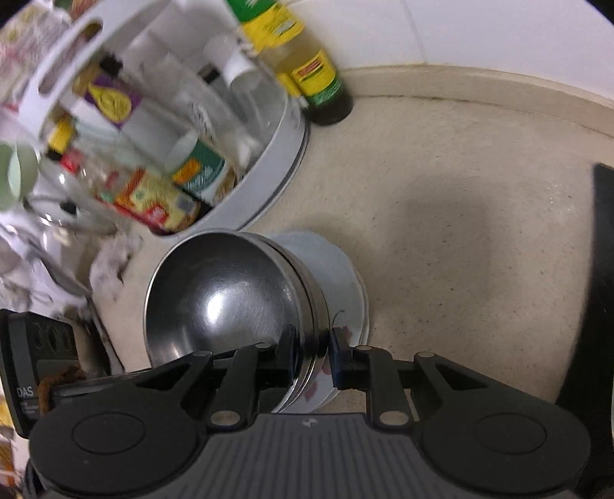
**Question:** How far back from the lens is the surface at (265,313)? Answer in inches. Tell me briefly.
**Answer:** Measured from the camera, the surface at (265,313) is 6.5 inches away.

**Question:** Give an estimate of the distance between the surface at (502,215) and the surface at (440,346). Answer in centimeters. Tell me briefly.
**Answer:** A string stretched from the surface at (502,215) to the surface at (440,346) would measure 12.8 centimeters.

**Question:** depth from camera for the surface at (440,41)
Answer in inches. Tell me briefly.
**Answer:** In this image, the depth of the surface at (440,41) is roughly 9.0 inches.

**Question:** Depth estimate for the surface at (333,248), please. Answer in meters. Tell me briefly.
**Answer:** The z-distance from the camera to the surface at (333,248) is 0.246 meters.

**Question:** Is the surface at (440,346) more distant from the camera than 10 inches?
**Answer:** No.

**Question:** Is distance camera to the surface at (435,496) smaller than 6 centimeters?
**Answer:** Yes.

